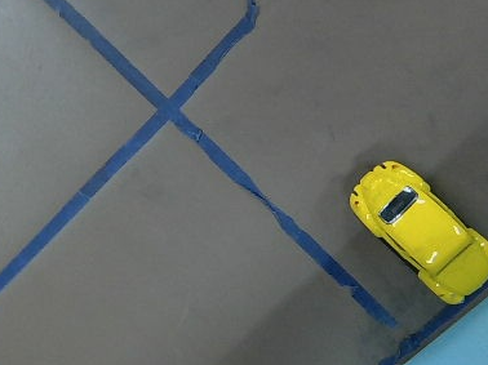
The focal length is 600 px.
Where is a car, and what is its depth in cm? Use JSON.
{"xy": [393, 201], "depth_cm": 37.5}
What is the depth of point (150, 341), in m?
0.438
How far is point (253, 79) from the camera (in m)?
0.394
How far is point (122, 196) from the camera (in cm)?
41.7
